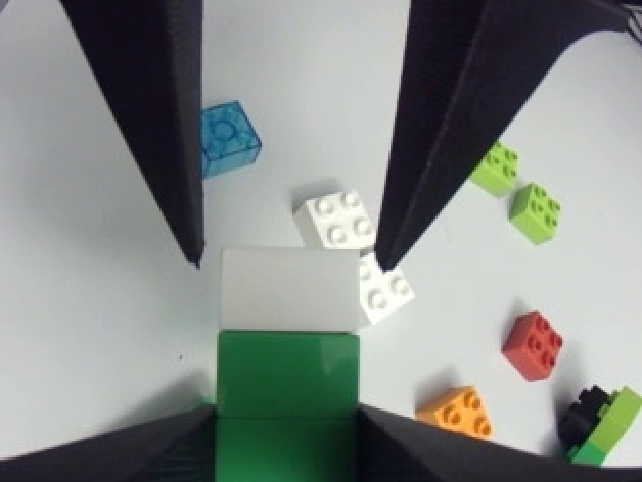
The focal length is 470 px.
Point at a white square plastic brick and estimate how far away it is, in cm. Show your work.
Position in the image: (385, 286)
Endpoints: (360, 257), (394, 313)
Size in the image = sqrt((394 - 360)^2 + (313 - 257)^2) = 66 px
Real size ≈ 3.3 cm
Depth = focal length * real size / size in the image = 470 * 3.3 / 66 = 23.5 cm
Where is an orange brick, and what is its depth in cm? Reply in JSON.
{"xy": [454, 411], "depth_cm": 22.3}
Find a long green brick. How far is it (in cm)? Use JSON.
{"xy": [285, 458], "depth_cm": 9.6}
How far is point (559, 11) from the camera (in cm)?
6.2
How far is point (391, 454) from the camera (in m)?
0.071
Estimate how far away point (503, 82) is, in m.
0.074
